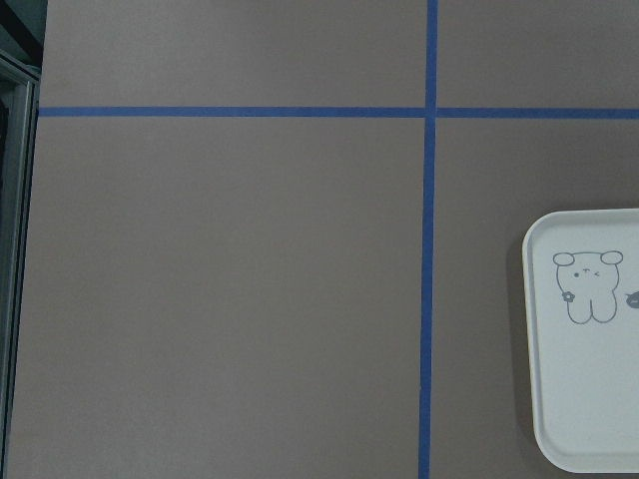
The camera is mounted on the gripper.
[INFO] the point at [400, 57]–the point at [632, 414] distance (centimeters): 38.3
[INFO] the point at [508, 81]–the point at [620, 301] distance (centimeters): 22.3
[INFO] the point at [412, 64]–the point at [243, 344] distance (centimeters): 31.2
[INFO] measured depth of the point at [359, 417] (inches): 16.6
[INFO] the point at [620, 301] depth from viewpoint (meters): 0.408
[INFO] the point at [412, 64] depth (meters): 0.444
